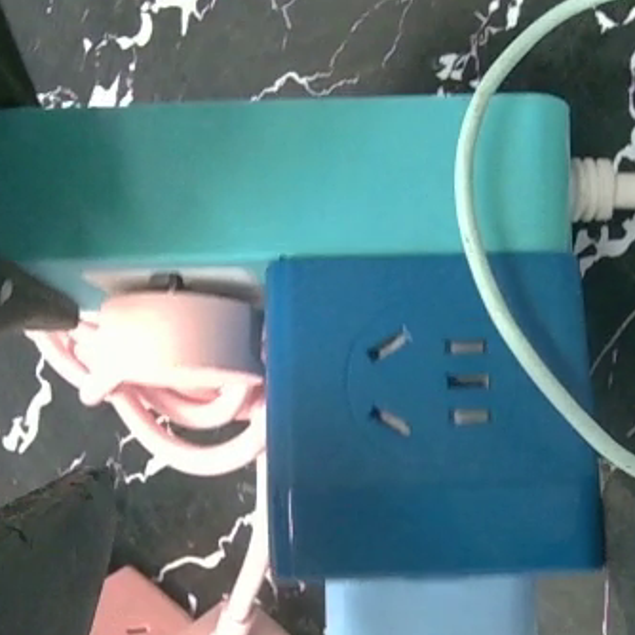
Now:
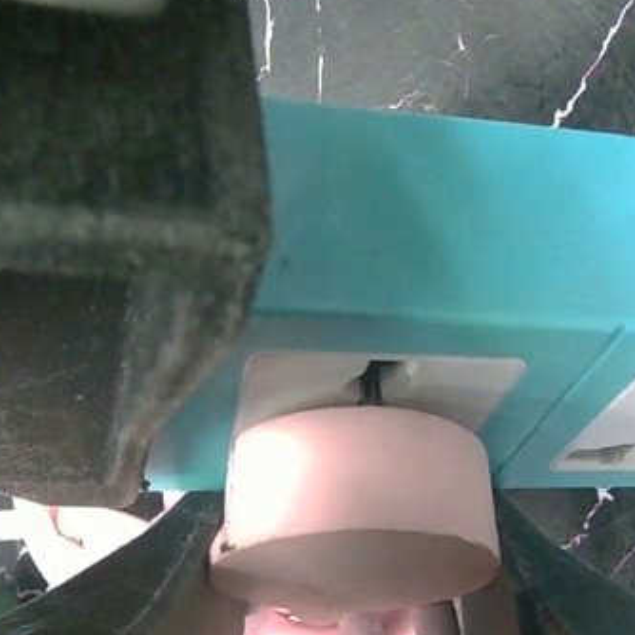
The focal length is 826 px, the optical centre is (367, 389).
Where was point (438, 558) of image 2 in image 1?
moved
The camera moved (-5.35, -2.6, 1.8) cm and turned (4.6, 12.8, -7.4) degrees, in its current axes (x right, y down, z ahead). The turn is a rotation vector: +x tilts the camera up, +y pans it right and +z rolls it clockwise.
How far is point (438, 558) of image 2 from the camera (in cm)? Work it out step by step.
In image 1: it moved, so can't triangulate
Estimated depth ≈ 10.2 cm
